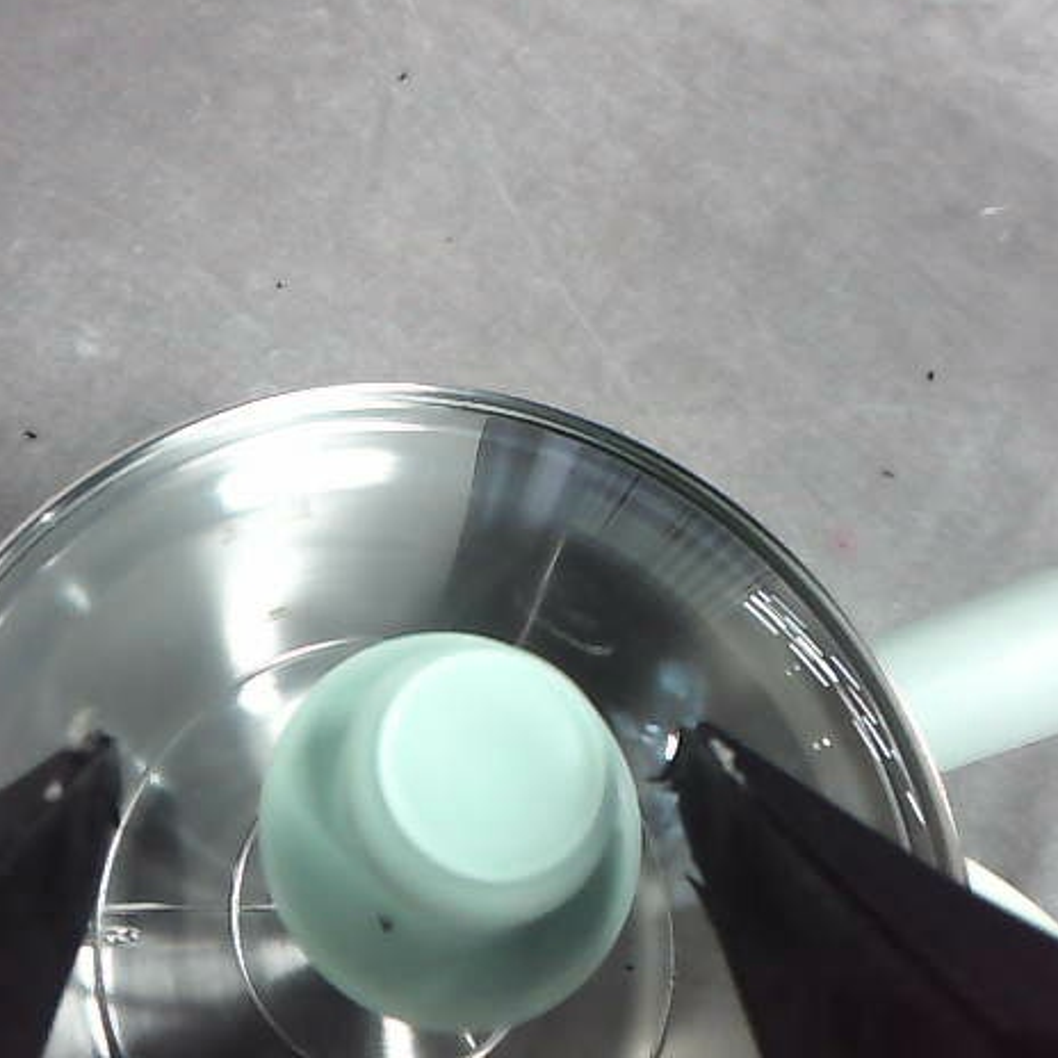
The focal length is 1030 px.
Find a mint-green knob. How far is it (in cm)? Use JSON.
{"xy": [454, 819], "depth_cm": 11.2}
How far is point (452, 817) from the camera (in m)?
0.112
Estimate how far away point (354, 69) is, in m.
0.438
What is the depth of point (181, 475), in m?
0.176
